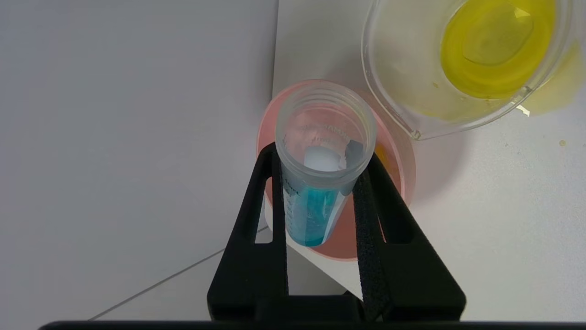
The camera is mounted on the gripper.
<question>Guess how far the blue tube seen at (320, 178) is from the lens.</question>
<answer>0.103 m</answer>
<question>Between the blue tube seen at (320, 178) and the surface at (247, 287), what's the distance?</question>
<answer>0.046 m</answer>
<question>I'd like the distance from the camera to the surface at (247, 287).</question>
<answer>0.069 m</answer>
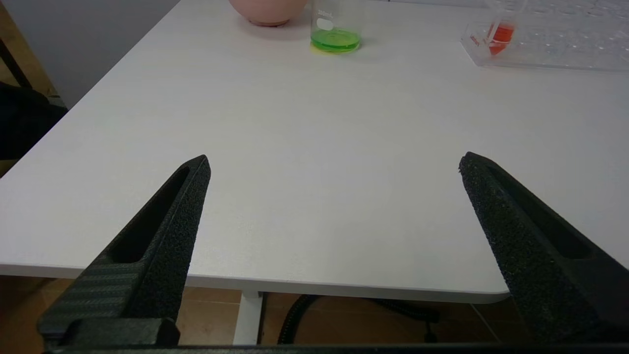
<question>Guess how far the surface at (542, 310) is from the lens.</question>
<answer>0.076 m</answer>
<question>Between the surface at (291, 96) and the surface at (614, 41), what's the distance?</question>
<answer>0.466 m</answer>
<question>I'd like the distance from the camera to the surface at (54, 20).</question>
<answer>0.700 m</answer>
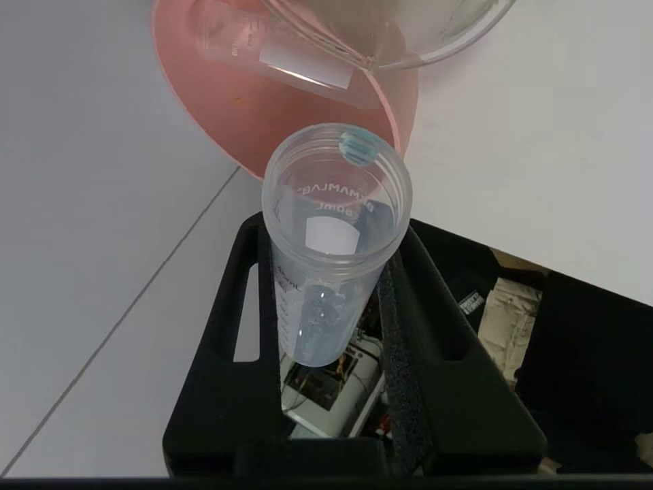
<question>Guess how far the surface at (98, 344) is from the lens.</question>
<answer>0.363 m</answer>
<question>Between the surface at (546, 265) and the surface at (500, 409), what's the distance?</question>
<answer>0.313 m</answer>
<question>I'd like the distance from the camera to the surface at (581, 301).</question>
<answer>0.846 m</answer>
